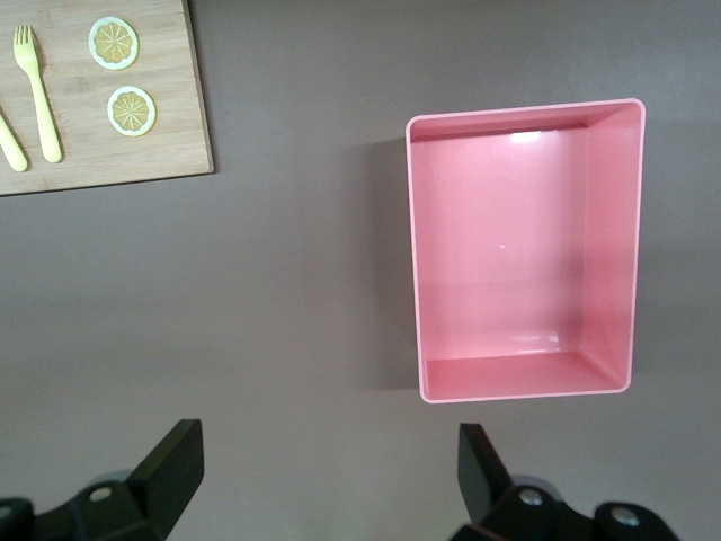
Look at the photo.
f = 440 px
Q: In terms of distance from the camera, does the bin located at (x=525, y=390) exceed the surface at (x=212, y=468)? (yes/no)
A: No
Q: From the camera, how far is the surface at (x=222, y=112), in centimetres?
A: Roughly 54.5 centimetres
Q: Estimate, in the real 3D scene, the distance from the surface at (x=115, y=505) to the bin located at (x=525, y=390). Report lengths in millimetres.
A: Roughly 483 millimetres
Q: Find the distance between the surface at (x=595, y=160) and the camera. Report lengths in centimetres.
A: Roughly 52.8 centimetres
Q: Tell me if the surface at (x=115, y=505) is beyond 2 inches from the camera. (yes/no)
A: Yes
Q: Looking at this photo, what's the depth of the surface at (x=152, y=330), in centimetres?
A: Roughly 60.7 centimetres
